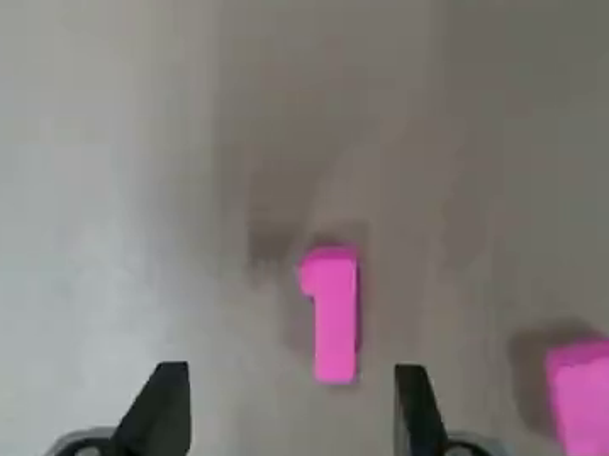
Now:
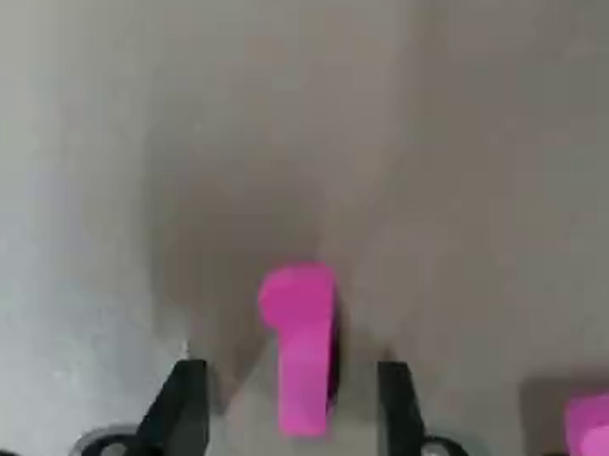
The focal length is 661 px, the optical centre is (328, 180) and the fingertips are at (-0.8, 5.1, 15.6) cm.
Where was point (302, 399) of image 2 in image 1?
[332, 353]
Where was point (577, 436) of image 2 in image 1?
[552, 376]
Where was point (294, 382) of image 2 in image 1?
[325, 341]
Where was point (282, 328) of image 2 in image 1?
[316, 296]
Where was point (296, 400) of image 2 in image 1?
[326, 353]
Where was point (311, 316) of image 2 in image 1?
[339, 287]
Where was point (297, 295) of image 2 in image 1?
[328, 267]
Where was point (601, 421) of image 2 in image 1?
[569, 363]
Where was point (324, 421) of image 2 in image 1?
[352, 370]
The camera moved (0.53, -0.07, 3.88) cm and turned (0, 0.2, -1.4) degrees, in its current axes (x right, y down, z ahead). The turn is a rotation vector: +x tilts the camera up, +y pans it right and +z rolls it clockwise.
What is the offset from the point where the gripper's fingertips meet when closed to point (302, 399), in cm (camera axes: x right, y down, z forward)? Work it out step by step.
In image 1: (332, 353)
Lens distortion: small
With the camera's turn undone = (332, 353) rotated by (0, -0.2, 1.4) degrees = (325, 353)
Shift in y = 353 - 399 = -46 px
Pixels from centre = 353 - 180 = 173 px
Depth = (focal length · move down - pixels from centre · move ahead) / shift = (661 · (-0.07) - 173 · 3.88) / (-46) = (-46.27 - 671.24) / (-46) = -717.51 / (-46) = 15.6 cm
Right of the camera = (x - centre x) · depth / focal length = (302 - 328) · 15.6 / 661 = -0.6 cm
Down from the camera = (y - centre y) · depth / focal length = (399 - 180) · 15.6 / 661 = 5.2 cm
From the fingertips = (right, down, depth) - fingertips = (-0.6, 5.2, 15.6) - (-0.8, 5.1, 15.6) = (0.2, 0.1, 0.0) cm
Between the fingers? yes
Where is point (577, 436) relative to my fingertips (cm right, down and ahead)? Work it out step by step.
In image 1: (552, 376)
Lens distortion: small
With the camera's turn undone = (552, 376) rotated by (0, -0.2, 1.4) degrees = (545, 381)
Shift in y = 381 - 436 = -55 px
Pixels from centre = 381 - 180 = 201 px
Depth = (focal length · move down - pixels from centre · move ahead) / shift = (661 · (-0.07) - 201 · 3.88) / (-55) = (-46.27 - 779.88) / (-55) = -826.15 / (-55) = 15.0 cm
Right of the camera = (x - centre x) · depth / focal length = (577 - 328) · 15.0 / 661 = 5.7 cm
Down from the camera = (y - centre y) · depth / focal length = (436 - 180) · 15.0 / 661 = 5.8 cm
From the fingertips = (right, down, depth) - fingertips = (5.7, 5.8, 15.0) - (-0.8, 5.1, 15.6) = (6.5, 0.7, -0.6) cm
Between the fingers? no
